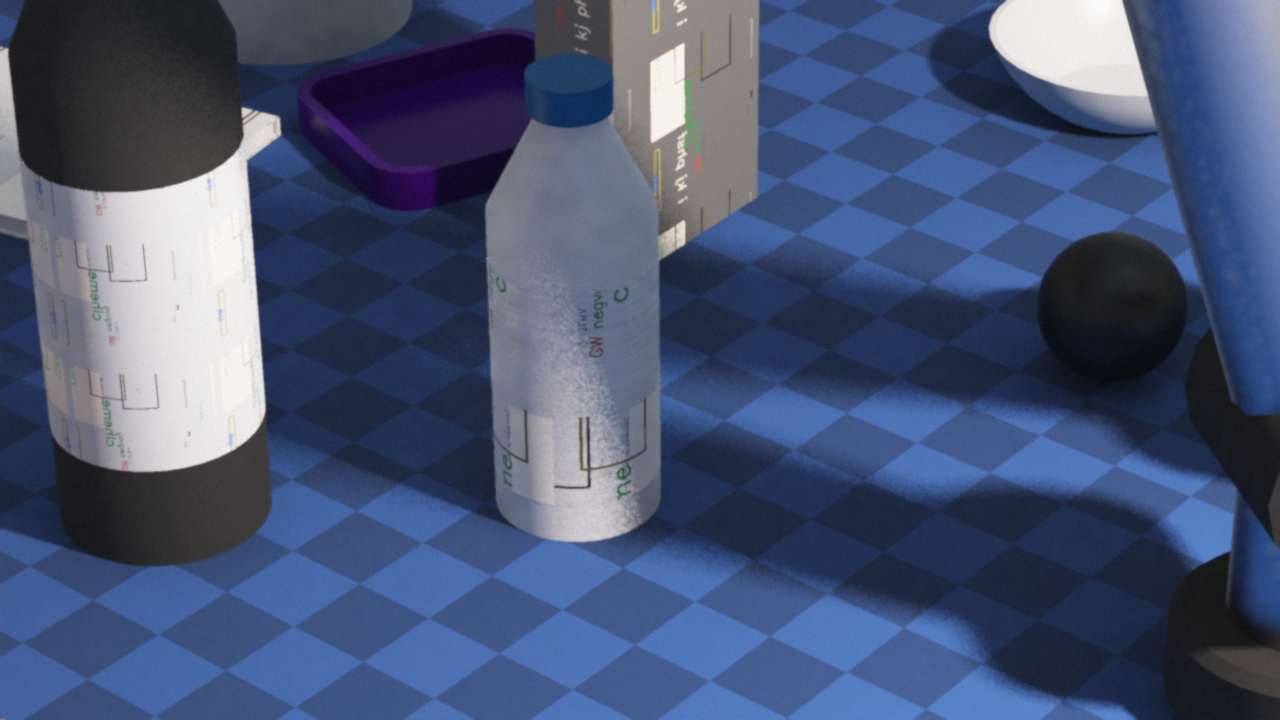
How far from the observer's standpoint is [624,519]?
125.8 centimetres

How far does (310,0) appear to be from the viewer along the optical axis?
1568 millimetres

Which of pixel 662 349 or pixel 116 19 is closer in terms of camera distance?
pixel 116 19

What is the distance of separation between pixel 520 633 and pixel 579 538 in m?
0.059

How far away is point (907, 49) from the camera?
1.589 meters

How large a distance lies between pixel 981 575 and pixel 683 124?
0.263 meters

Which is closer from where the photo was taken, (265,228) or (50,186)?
(50,186)

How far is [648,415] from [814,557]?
0.077 metres

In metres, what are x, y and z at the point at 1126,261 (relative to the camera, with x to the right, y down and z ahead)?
(0.181, -0.037, 1.314)

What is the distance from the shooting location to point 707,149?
142.9cm

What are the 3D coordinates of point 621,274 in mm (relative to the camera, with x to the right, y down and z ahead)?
(-6, -29, 1205)

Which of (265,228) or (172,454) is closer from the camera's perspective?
(172,454)

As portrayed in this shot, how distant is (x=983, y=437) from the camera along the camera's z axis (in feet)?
4.306

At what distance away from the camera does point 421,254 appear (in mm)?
1434

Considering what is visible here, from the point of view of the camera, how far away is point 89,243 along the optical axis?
1180mm

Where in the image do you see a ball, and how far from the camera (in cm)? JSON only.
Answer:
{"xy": [1112, 306], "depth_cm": 130.9}

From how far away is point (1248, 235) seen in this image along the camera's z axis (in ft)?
3.436

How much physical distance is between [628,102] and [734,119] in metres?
0.078
